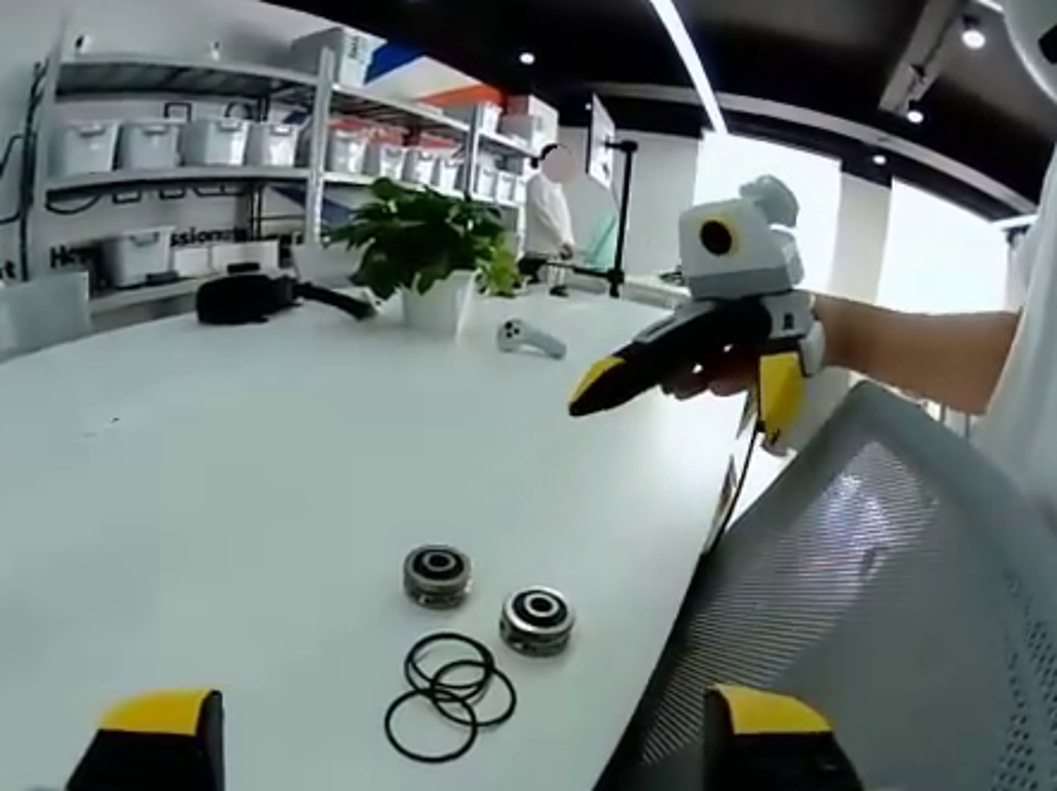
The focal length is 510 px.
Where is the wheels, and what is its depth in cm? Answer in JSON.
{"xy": [438, 574], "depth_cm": 29.3}
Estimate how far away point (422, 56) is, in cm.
308.9
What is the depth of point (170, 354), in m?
0.724
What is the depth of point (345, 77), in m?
2.182
